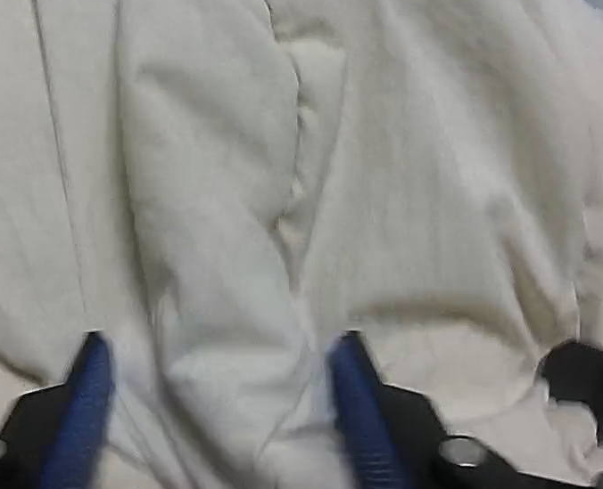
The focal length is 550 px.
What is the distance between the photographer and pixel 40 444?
7.7 cm

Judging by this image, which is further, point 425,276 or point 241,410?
point 425,276

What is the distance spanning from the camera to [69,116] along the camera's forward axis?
0.124 meters

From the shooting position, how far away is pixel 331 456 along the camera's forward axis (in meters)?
0.101

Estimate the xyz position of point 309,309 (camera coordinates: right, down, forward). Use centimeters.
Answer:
(0.2, 1.5, 12.5)

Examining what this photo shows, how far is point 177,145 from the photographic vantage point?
0.116 meters

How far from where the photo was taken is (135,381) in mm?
113

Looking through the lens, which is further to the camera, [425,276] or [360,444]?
[425,276]

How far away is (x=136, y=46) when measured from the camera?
11.9cm

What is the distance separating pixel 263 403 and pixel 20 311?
2.29 inches

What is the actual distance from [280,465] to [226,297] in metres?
0.035

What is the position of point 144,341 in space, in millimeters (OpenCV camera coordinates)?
(-34, 22, 117)

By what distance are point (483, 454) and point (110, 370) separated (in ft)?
0.246

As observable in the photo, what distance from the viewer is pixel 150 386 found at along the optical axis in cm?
11.2

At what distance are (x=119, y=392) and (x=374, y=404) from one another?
5.4 centimetres

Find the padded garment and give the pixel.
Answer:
(404,93)

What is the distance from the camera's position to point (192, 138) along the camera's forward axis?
11.8cm
